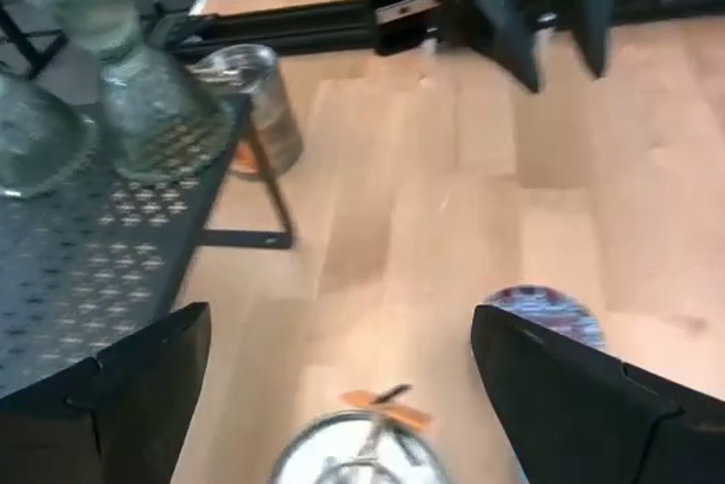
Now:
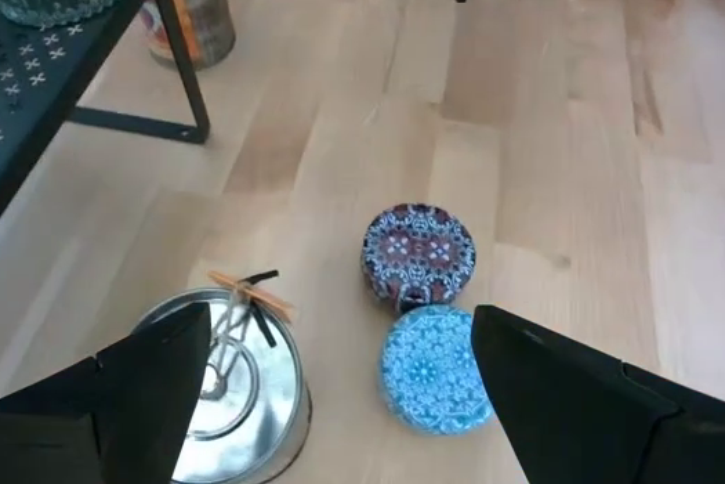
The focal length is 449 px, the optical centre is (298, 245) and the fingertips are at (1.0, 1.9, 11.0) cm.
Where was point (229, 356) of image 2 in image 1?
[371, 475]
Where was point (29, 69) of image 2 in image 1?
[156, 226]
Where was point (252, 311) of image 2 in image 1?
[392, 433]
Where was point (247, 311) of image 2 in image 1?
[387, 432]
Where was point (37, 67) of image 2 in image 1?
[164, 222]
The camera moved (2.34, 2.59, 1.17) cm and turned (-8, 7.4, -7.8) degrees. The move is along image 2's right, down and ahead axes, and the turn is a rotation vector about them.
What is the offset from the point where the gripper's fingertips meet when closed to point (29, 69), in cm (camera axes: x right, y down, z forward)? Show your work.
In image 1: (156, 226)
Lens distortion: small
Corrected for the turn = (156, 226) rotated by (8, -7.4, 7.8) degrees = (94, 135)
Shift in y = 135 - 69 = 66 px
Pixels from centre = 135 - 245 = -110 px
Depth = (focal length × move down - pixels from centre × move ahead) / shift = (449 × 2.59 - (-110) × 1.17) / 66 = (1162.91 - (-128.7)) / 66 = 1291.61 / 66 = 19.6 cm
Right of the camera = (x - centre x) × depth / focal length = (29 - 298) × 19.6 / 449 = -11.7 cm
Down from the camera = (y - centre y) × depth / focal length = (69 - 245) × 19.6 / 449 = -7.7 cm
Offset = (right, down, depth) - fingertips = (-11.7, -7.7, 19.6) - (1.0, 1.9, 11.0) = (-12.7, -9.6, 8.6) cm
Would the fingertips close on that exact spot? no
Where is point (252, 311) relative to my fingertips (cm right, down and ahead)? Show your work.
In image 1: (392, 433)
Lens distortion: small
Corrected for the turn = (392, 433) rotated by (8, -7.4, 7.8) degrees = (309, 367)
Shift in x = 309 - 252 = 57 px
Pixels from centre = 309 - 298 = 11 px
Depth = (focal length × move right - pixels from centre × move ahead) / shift = (449 × 2.34 - 11 × 1.17) / 57 = (1050.66 - 12.87) / 57 = 1037.79 / 57 = 18.2 cm
Right of the camera = (x - centre x) × depth / focal length = (252 - 298) × 18.2 / 449 = -1.9 cm
Down from the camera = (y - centre y) × depth / focal length = (311 - 245) × 18.2 / 449 = 2.7 cm
Offset = (right, down, depth) - fingertips = (-1.9, 2.7, 18.2) - (1.0, 1.9, 11.0) = (-2.9, 0.8, 7.2) cm
Would the fingertips close on that exact spot? no
